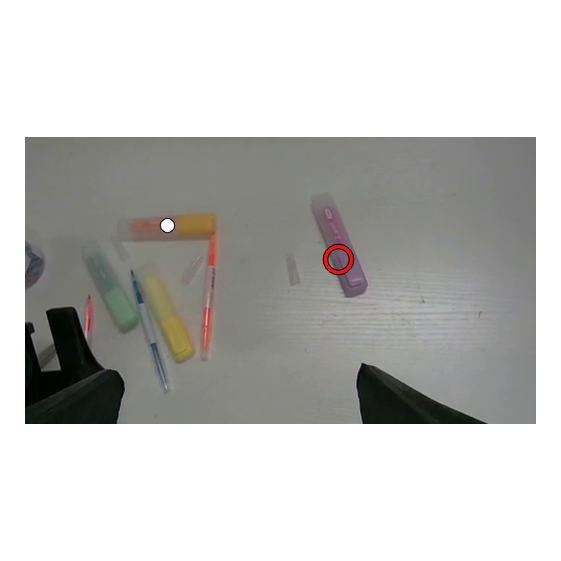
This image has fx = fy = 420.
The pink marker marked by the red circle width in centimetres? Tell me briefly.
About 2.6 cm, judging by the image.
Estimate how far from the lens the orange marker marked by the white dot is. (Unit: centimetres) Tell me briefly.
47.0 cm or so.
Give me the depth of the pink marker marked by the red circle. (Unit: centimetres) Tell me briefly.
Approximately 42.9 cm.
